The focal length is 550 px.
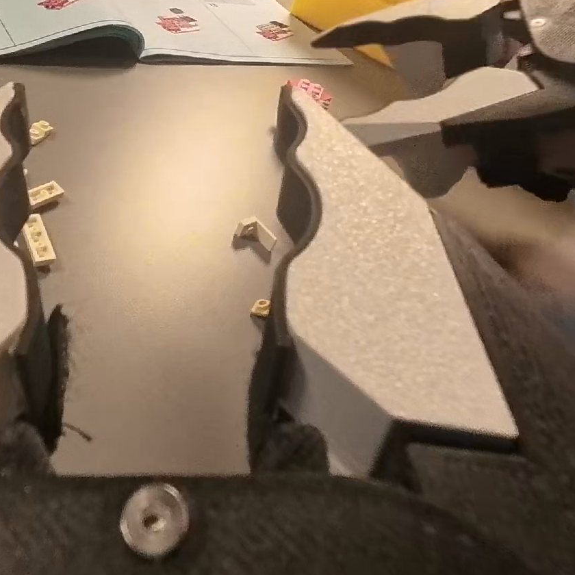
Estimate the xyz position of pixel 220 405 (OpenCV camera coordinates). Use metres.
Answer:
(-0.025, 0.036, 0.198)

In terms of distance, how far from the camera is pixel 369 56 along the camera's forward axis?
1.557 feet

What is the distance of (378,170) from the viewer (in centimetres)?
10.7

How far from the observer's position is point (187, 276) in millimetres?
227

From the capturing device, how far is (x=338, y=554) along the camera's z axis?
5.8 cm

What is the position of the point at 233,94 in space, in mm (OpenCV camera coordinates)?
(-36, -127, 344)

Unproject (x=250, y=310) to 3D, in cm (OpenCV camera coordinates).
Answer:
(-1.8, 0.6, 23.1)

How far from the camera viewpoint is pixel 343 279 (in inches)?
3.38

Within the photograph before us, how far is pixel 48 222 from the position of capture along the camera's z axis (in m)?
0.21

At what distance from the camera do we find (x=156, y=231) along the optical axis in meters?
0.24

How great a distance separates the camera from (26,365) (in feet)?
0.23

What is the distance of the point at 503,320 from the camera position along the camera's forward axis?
0.282 feet
